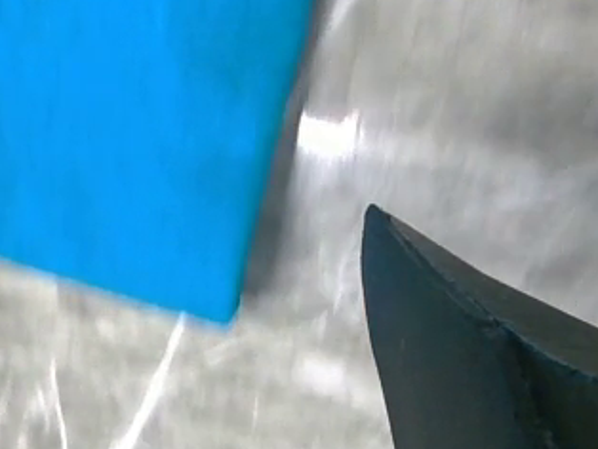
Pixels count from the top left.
Find which of pixel [227, 360] and pixel [482, 356] lies farther from the camera. Tell me briefly. -> Pixel [227, 360] is further away.
What's the distance from my viewpoint to pixel [393, 411]? Tell me briefly. -> Its depth is about 131 millimetres.
camera to pixel [364, 137] distance pls
Tell me briefly. -> That's 206 millimetres.
Depth of pixel [138, 117] from the viewer? Tell me briefly. -> Close to 213 millimetres.
Find out if pixel [48, 54] is farther than 100 millimetres from the camera
(Y/N) -> Y.
Checking: how far is pixel [538, 392] from my camera right now? Tell me briefly. -> 77 millimetres, roughly.
Please estimate how far pixel [482, 356] lies from pixel [227, 360]. Tell me briefly. -> roughly 167 millimetres
